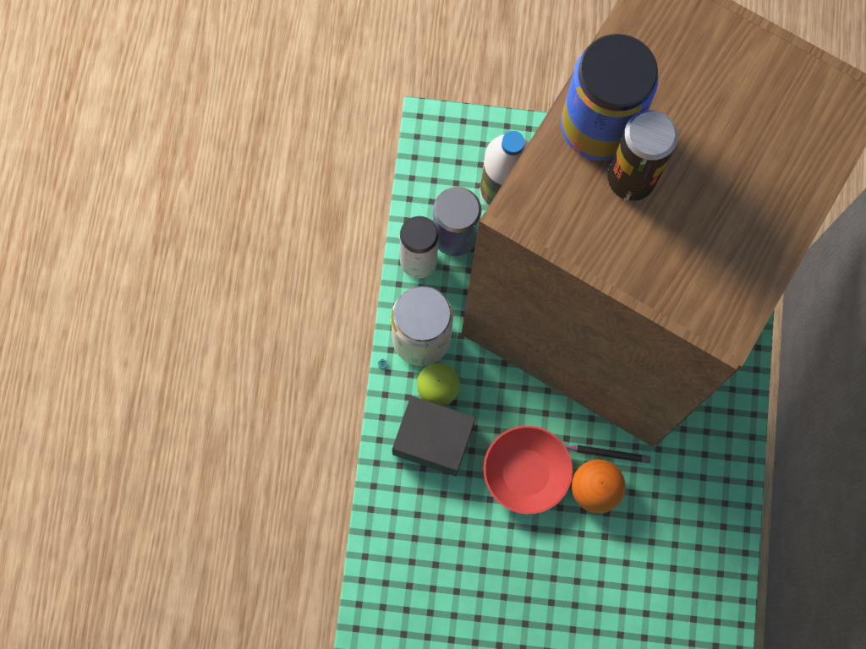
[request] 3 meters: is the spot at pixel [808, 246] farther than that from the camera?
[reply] nope
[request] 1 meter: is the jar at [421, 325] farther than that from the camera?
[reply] yep
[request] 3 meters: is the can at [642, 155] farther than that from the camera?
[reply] nope
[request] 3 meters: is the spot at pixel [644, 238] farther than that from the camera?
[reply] nope
